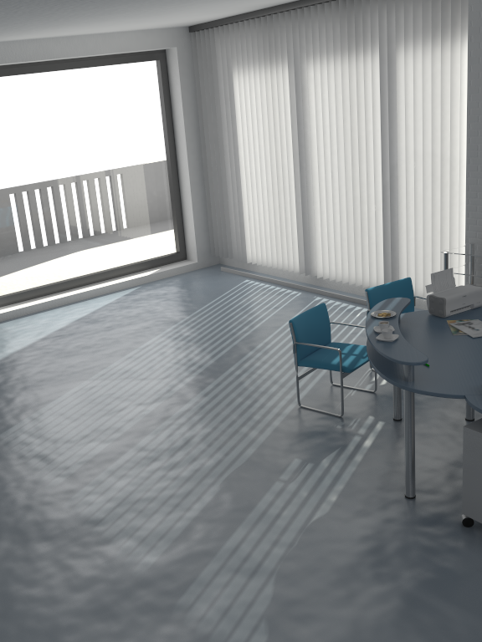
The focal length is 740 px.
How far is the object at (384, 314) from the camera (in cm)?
489.6
